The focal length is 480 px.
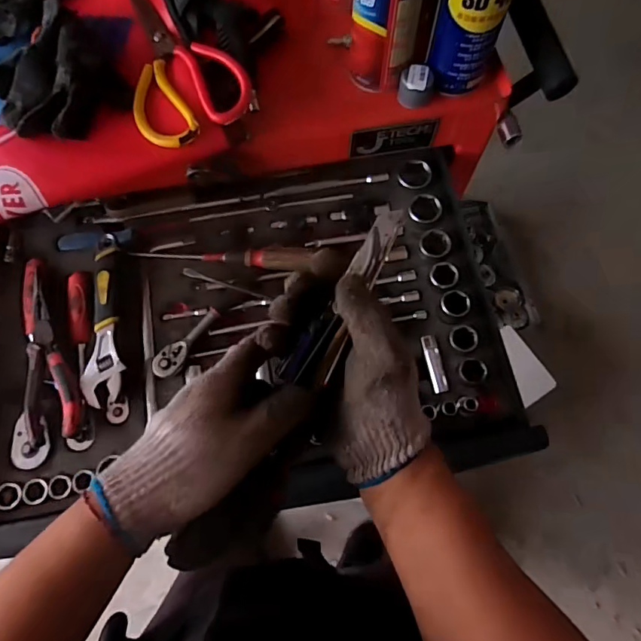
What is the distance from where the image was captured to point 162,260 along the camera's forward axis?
1.834ft

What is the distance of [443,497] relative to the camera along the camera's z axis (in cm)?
32.0

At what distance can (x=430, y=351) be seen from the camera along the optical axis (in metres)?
0.514

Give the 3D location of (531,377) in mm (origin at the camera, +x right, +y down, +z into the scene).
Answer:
(558, 151, 1256)

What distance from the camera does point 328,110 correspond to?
509 mm

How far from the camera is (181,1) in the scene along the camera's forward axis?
501 millimetres

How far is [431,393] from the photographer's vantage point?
504mm

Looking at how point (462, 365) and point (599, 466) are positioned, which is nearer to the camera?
point (462, 365)

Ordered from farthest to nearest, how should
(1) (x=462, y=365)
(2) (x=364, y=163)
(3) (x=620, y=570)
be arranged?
(3) (x=620, y=570) → (2) (x=364, y=163) → (1) (x=462, y=365)

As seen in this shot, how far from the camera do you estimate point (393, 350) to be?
0.326m

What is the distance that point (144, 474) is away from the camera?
28.8 cm

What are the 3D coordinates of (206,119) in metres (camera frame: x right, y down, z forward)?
(-0.110, -0.195, 0.458)

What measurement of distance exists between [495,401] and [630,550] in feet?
4.093

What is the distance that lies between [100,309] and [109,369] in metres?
0.071

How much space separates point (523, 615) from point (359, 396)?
164 millimetres

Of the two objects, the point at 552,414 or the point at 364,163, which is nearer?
the point at 364,163

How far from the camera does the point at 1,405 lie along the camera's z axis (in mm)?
497

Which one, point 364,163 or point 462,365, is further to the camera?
point 364,163

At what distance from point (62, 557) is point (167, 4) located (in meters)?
0.522

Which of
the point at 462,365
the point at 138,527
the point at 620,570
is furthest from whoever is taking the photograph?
the point at 620,570

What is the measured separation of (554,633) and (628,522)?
4.538 ft

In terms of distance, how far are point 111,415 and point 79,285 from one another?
15.7cm

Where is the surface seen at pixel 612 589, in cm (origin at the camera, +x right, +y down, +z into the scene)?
(81.6, 75.0, 133.2)
